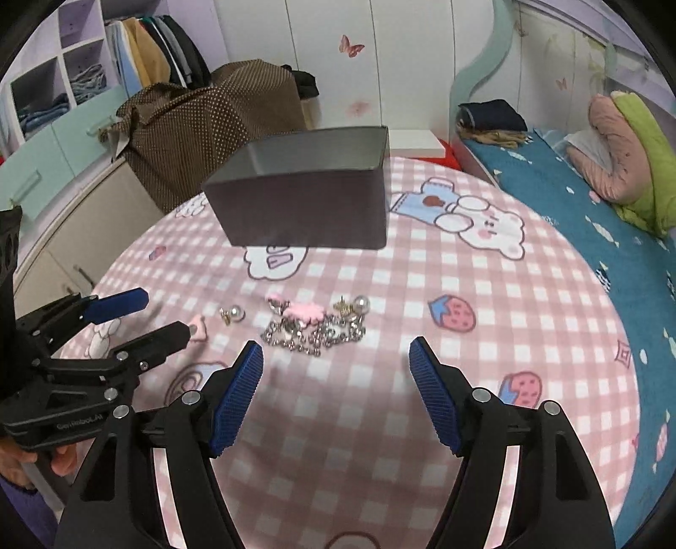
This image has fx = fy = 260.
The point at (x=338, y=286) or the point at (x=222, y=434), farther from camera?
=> The point at (x=338, y=286).
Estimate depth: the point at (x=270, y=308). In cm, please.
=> Approximately 17.9 centimeters.
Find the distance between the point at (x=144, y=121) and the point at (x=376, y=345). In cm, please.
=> Approximately 94.8 centimeters.
